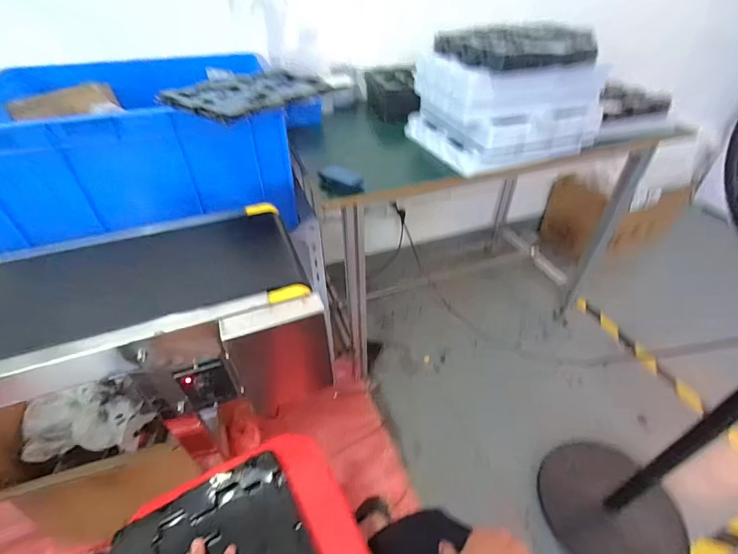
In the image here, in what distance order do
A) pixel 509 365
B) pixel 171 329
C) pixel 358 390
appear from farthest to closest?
1. pixel 509 365
2. pixel 358 390
3. pixel 171 329

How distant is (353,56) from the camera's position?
1079mm

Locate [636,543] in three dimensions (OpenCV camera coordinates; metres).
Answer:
(0.634, 0.633, 0.873)

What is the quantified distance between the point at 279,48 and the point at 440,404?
1166mm

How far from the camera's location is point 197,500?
0.507 metres

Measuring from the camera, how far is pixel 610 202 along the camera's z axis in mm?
1070

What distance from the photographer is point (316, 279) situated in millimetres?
966

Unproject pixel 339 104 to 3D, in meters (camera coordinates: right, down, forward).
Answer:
(-0.086, -0.499, 1.064)

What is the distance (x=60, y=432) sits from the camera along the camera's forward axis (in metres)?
0.769

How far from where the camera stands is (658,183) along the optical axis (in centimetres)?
139.7

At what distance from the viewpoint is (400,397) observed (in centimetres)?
120.7

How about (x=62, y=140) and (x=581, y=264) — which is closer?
(x=62, y=140)

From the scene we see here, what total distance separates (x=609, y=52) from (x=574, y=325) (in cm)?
118.0

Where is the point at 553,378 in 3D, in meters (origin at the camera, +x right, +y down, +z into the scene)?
(0.620, 0.340, 1.236)

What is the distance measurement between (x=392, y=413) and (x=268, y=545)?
2.428ft

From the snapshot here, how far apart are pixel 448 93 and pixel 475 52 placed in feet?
0.285

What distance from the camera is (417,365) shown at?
50.08 inches

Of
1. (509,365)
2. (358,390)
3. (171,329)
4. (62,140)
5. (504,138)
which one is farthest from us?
(509,365)

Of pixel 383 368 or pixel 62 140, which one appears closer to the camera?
pixel 62 140

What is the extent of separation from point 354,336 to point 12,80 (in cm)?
94.9

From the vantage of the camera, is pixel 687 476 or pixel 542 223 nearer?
pixel 687 476

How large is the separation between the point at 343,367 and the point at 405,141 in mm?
713

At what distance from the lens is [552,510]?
0.944 metres
